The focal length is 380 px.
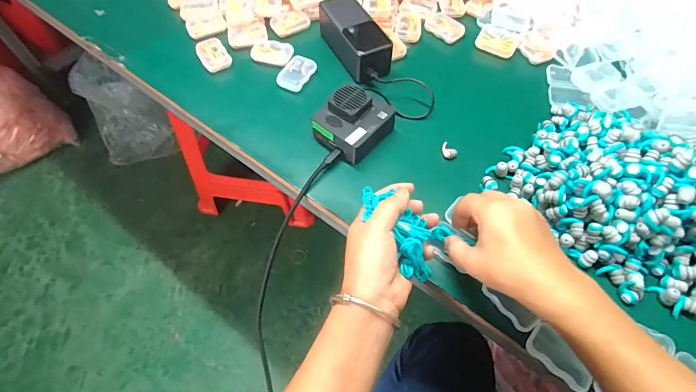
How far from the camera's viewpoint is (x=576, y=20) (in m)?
0.56

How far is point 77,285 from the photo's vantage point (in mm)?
1130

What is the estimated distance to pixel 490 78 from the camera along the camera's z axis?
0.54 metres

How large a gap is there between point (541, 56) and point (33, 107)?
1.52 metres

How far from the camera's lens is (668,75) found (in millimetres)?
483

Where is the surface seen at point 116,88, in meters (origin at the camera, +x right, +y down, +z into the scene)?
(-0.843, -0.394, 1.400)

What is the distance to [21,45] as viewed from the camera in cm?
132.5

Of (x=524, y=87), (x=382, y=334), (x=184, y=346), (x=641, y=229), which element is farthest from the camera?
(x=184, y=346)

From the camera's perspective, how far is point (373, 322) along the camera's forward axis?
304 millimetres

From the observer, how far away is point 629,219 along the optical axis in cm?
36.7

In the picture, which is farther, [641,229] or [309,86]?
[309,86]

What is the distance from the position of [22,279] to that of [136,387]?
0.52m

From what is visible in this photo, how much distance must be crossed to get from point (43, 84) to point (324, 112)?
4.617 feet

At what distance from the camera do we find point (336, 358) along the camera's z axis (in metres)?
0.30

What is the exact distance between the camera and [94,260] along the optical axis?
1.17 m

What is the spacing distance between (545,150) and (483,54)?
20.2 cm

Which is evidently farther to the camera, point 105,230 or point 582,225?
point 105,230

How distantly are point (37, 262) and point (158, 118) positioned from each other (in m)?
0.58

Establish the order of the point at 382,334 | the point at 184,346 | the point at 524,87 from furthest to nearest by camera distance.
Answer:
the point at 184,346 → the point at 524,87 → the point at 382,334

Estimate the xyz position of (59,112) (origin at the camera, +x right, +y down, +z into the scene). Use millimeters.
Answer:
(-1011, -293, 1346)

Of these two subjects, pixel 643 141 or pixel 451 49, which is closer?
pixel 643 141

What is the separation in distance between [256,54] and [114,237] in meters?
0.96

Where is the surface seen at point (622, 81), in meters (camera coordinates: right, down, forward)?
(0.356, -0.148, 0.498)
